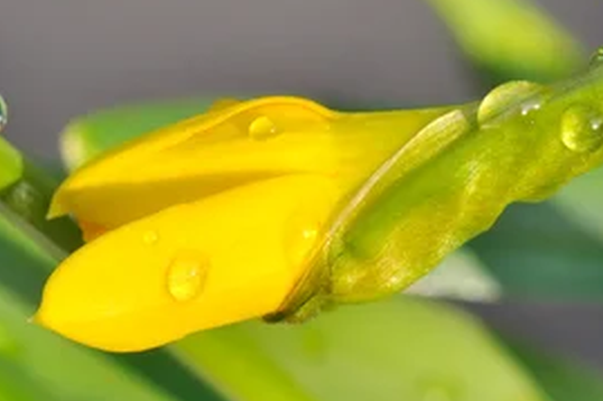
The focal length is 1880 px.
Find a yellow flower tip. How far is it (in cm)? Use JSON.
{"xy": [191, 265], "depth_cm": 11.2}
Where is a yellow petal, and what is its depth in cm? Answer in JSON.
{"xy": [234, 155], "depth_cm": 11.7}
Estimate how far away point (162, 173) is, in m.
0.118
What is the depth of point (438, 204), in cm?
11.0
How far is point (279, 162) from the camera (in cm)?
11.6
